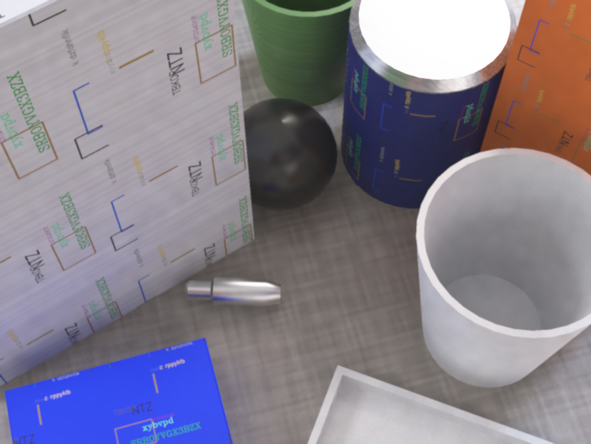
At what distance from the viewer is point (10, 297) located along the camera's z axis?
1.346ft

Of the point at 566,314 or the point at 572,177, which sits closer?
the point at 572,177

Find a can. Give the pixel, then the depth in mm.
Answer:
(419, 90), 418 mm

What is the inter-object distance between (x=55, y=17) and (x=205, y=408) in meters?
0.200

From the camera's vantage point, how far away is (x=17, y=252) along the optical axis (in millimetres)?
387

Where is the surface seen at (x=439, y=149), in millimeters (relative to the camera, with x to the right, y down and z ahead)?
(67, -34, 458)

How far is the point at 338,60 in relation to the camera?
0.506 meters

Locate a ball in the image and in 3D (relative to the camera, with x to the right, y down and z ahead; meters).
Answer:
(287, 154), at (-0.004, -0.032, 0.467)

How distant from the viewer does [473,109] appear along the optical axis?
1.433 ft

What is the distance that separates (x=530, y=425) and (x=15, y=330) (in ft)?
0.781

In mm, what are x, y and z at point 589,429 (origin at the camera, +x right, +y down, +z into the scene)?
(136, 96, 456)

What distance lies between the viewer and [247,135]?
0.473 m

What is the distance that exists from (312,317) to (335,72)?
0.427ft

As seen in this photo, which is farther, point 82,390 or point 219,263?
point 219,263

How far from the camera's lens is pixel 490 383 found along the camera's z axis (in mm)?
458

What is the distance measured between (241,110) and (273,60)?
0.113m

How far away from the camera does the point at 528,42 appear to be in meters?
0.397

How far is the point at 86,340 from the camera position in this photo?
0.479m
